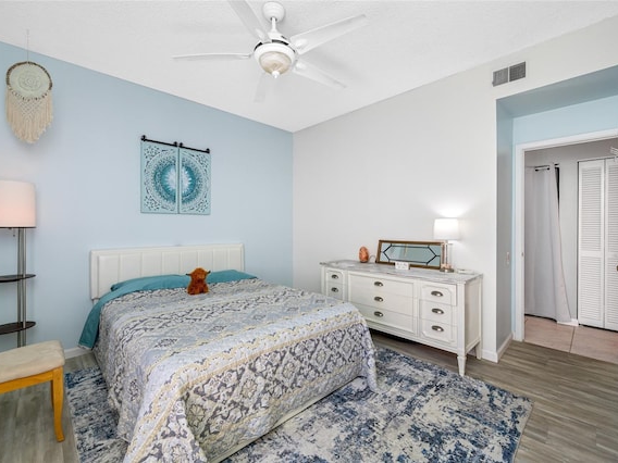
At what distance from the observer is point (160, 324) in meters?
2.06

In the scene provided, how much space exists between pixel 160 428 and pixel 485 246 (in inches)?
118

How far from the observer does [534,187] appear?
4206 mm

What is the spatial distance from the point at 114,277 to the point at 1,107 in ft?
5.84

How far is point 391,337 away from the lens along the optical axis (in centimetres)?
351

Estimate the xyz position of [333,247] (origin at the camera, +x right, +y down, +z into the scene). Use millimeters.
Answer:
(370, 231, 4417)

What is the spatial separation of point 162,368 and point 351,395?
1.43m

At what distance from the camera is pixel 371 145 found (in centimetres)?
391

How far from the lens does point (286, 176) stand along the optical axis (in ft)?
16.3

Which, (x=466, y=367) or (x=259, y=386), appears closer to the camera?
(x=259, y=386)

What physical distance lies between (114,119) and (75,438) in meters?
2.91

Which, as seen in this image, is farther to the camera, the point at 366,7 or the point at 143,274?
the point at 143,274

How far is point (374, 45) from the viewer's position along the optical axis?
2.58 meters

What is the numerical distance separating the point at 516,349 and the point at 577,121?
242 centimetres

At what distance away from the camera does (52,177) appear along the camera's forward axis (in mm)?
2918

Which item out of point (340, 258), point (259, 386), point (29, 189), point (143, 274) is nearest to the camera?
point (259, 386)

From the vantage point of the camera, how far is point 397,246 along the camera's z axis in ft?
11.9

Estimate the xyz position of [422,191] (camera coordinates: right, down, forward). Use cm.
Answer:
(132, -46, 341)

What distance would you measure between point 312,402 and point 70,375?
215 centimetres

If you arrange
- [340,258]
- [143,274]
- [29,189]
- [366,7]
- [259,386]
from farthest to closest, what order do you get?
[340,258] → [143,274] → [29,189] → [366,7] → [259,386]

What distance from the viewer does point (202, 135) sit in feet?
12.9

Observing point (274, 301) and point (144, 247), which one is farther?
point (144, 247)

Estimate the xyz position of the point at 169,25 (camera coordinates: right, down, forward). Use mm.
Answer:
(-1103, -1634, 2389)
